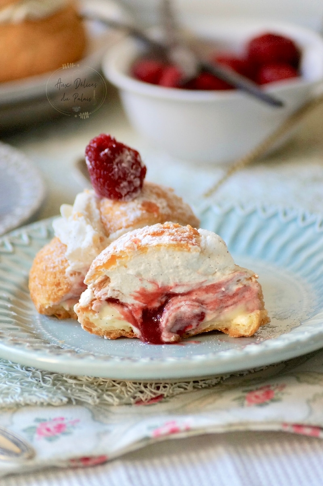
The fresh raspberry at (x=114, y=168) sits 36 cm from the camera.
The camera sees the dessert on plate at (x=168, y=288) at a depth of 33 cm.
The camera is separated from the red fruit filling at (x=187, y=308) by 33 cm.
Comparing the surface at (x=116, y=225) with the surface at (x=145, y=405), the nearer to the camera is the surface at (x=145, y=405).
The camera sees the whipped cream dollop at (x=158, y=267) at a depth of 33 cm.
